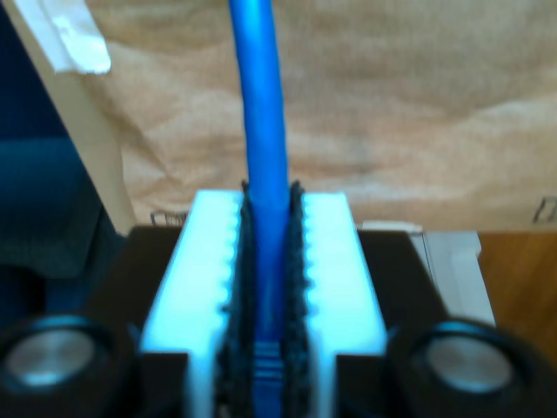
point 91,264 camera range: 44.1 in.
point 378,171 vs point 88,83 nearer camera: Point 88,83.
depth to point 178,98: 16.4 in.
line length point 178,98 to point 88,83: 2.6 in.
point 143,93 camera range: 16.0 in.
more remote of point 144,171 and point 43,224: Point 43,224.
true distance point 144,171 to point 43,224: 24.8 in.
